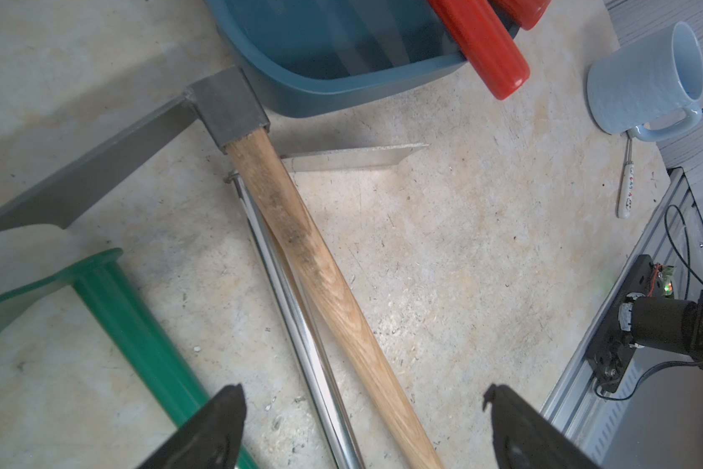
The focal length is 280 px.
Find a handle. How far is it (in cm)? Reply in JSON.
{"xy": [252, 152], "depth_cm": 15.1}
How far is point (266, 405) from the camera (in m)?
0.201
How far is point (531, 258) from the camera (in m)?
0.329
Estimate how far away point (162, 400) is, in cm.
16.0
